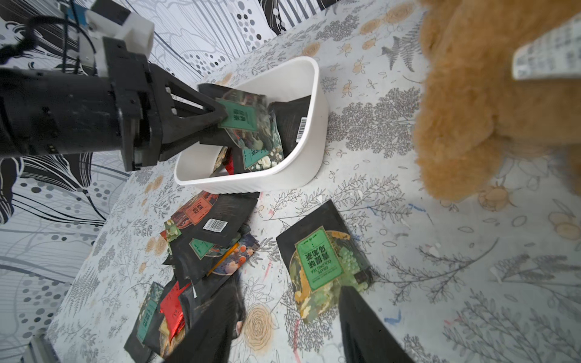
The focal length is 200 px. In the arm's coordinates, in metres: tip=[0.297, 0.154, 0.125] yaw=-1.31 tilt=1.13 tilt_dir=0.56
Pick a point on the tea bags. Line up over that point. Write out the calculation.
Tea bags: pixel (217, 233)
Going straight down, the gripper lands at: (357, 310)
Offset right in the image ≈ -0.157 m
Offset up in the image ≈ 0.082 m
Image right, in the arm's axes = (cos(yaw), sin(yaw)) = (cos(-1.31), sin(-1.31)) = (0.258, -0.966)
Image up, in the arm's axes = (-sin(yaw), cos(yaw)) = (0.966, 0.258)
Move = offset right * image right + offset up * image up = -0.157 * (0.258, -0.966) + 0.082 * (0.966, 0.258) = (0.039, 0.173) m
Goal = tip + move = (0.297, 0.154) + (0.039, 0.173) = (0.336, 0.327) m
Length of the move = sqrt(0.039^2 + 0.173^2) = 0.177 m
Already lined up (within 0.02 m)? 0.177 >= 0.02, so no
